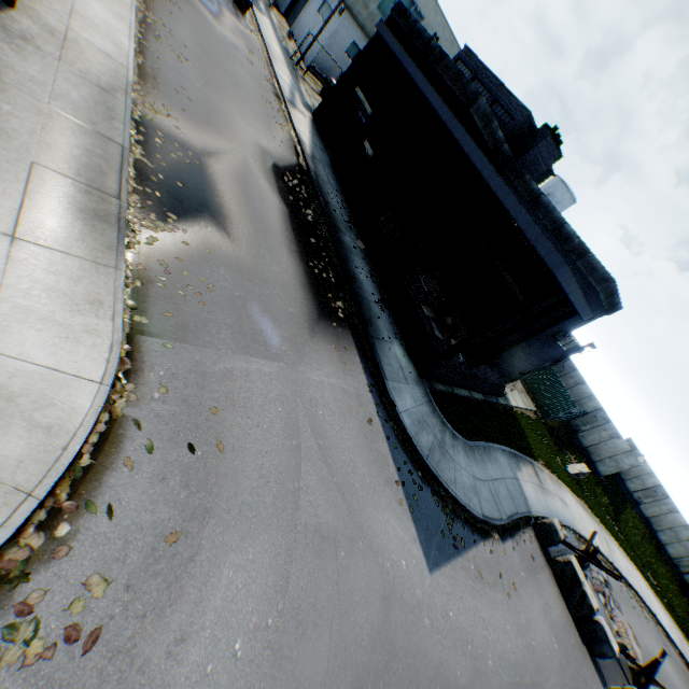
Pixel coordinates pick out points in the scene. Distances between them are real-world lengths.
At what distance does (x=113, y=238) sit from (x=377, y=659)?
904cm

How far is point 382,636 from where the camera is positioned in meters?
6.49

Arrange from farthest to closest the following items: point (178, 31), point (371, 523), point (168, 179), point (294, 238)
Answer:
point (178, 31)
point (294, 238)
point (168, 179)
point (371, 523)

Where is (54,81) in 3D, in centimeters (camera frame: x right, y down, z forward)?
(-617, -560, 733)

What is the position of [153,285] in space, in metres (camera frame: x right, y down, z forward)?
(-3.75, -1.15, 6.76)

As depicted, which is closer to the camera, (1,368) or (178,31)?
(1,368)

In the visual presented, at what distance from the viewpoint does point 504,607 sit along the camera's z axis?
9.91 meters

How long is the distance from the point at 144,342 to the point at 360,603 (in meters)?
6.22

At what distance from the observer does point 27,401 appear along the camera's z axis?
168 inches

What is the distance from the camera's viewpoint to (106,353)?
5.25 metres

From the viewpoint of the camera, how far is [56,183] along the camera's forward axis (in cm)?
612

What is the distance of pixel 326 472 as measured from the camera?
7582 mm

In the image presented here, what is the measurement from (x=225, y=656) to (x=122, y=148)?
9802mm

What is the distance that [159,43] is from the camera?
1218 centimetres

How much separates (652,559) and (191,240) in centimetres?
3905

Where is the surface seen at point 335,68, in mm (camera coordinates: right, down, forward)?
(-756, -22819, 28469)

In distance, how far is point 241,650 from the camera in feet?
15.6

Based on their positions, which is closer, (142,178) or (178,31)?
(142,178)

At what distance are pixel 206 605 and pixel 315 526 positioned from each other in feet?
7.73

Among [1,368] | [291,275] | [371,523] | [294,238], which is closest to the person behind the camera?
[1,368]

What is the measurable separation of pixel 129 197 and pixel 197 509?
653 centimetres

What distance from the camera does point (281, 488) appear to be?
6.54 metres

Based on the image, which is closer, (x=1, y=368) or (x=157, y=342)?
(x=1, y=368)
